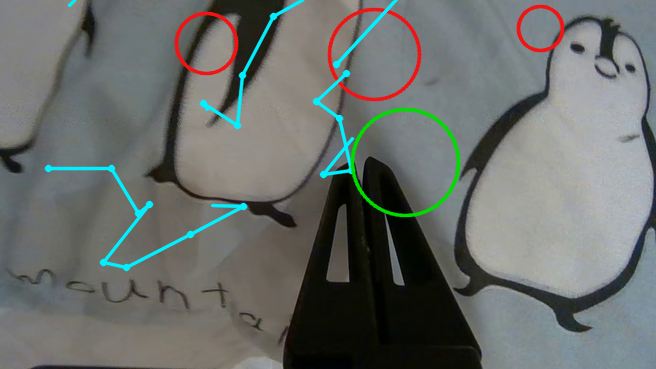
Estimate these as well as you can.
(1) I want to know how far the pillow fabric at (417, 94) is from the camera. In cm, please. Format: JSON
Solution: {"result_cm": 13.2}
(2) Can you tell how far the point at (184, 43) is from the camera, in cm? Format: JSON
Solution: {"result_cm": 14.4}
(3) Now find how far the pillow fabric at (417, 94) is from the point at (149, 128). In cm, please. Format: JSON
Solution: {"result_cm": 10.4}
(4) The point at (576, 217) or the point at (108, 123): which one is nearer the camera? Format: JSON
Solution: {"result": "point at (576, 217)"}
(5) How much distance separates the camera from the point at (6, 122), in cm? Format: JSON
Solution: {"result_cm": 15.4}
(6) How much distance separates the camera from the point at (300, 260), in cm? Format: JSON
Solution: {"result_cm": 13.5}
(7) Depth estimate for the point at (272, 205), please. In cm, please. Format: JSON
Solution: {"result_cm": 13.6}
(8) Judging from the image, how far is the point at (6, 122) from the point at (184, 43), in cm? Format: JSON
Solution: {"result_cm": 8.5}
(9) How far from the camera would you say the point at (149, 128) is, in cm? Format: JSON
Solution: {"result_cm": 14.4}
